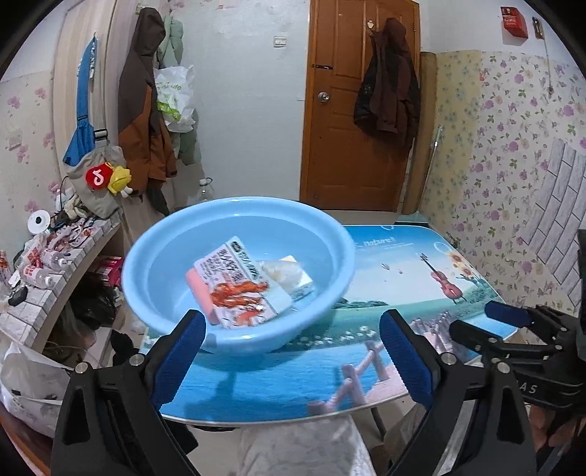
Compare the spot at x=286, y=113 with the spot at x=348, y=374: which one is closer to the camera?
the spot at x=348, y=374
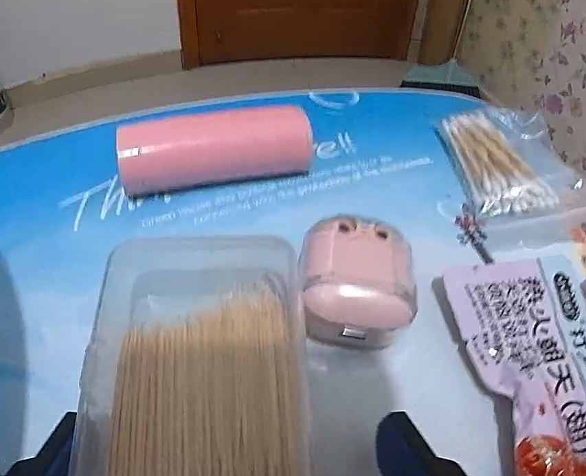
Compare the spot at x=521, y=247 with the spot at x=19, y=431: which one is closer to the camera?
the spot at x=19, y=431
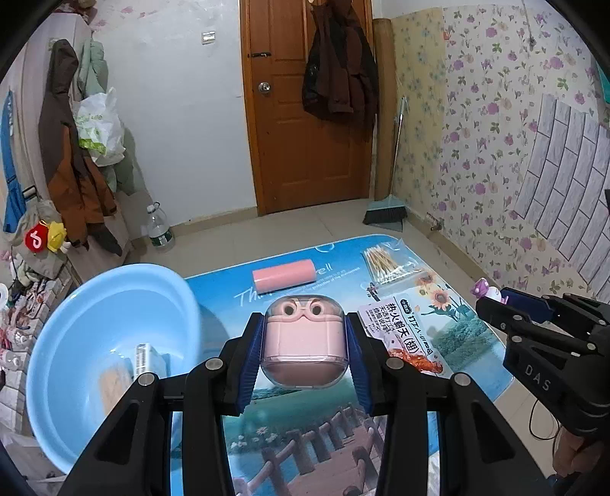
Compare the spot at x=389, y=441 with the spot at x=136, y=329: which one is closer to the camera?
the spot at x=389, y=441
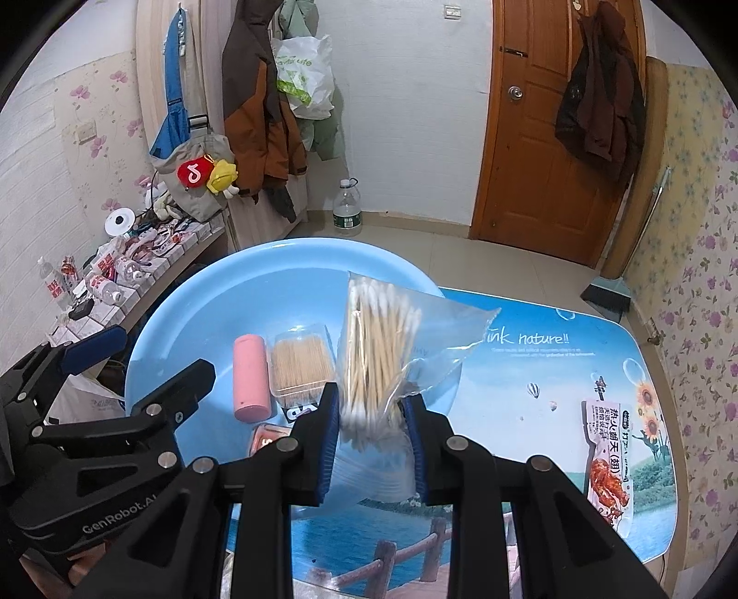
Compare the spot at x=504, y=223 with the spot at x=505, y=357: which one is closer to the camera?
the spot at x=505, y=357
